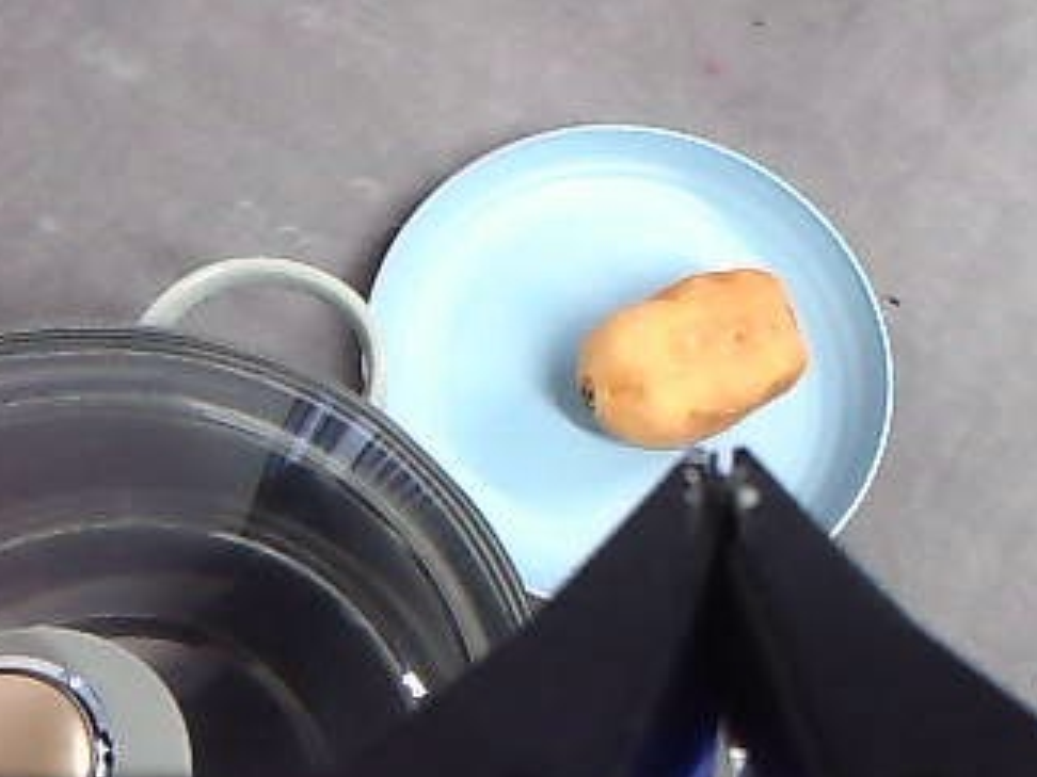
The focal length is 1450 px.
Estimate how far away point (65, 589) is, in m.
0.397
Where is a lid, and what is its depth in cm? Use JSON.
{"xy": [152, 522], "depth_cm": 39.8}
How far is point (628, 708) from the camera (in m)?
0.086
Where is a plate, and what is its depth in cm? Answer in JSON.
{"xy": [504, 279], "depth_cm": 57.1}
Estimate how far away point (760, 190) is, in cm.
59.9
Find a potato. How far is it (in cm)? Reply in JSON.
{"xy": [686, 359], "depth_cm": 52.6}
